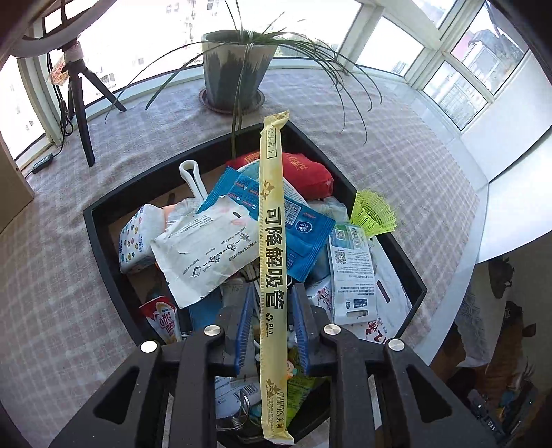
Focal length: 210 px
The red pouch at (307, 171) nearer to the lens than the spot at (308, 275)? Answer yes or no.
no
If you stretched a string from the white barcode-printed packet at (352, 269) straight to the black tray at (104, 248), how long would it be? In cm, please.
26.5 cm
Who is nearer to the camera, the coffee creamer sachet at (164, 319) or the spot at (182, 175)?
the coffee creamer sachet at (164, 319)
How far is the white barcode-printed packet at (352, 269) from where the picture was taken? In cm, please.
19.6 cm
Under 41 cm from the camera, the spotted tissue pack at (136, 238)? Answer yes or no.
yes
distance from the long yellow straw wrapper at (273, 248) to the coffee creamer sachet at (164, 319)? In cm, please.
15.2 cm
